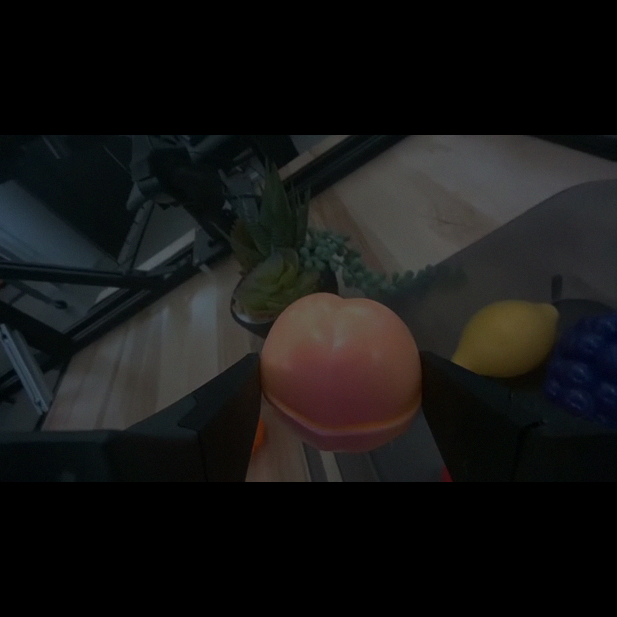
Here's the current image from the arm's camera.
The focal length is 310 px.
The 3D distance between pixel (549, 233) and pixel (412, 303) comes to 0.11 meters.
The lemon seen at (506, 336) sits 0.17 meters from the camera.
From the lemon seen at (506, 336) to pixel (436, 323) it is 0.08 meters.
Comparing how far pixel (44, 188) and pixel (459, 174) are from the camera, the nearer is pixel (459, 174).
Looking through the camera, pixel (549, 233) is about 0.17 meters away.
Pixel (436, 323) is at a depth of 0.25 meters.
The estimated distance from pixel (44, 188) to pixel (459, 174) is 4.24 meters.
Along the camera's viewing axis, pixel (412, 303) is 0.27 meters out.
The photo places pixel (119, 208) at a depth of 3.77 meters.
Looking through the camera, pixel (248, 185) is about 0.53 meters away.
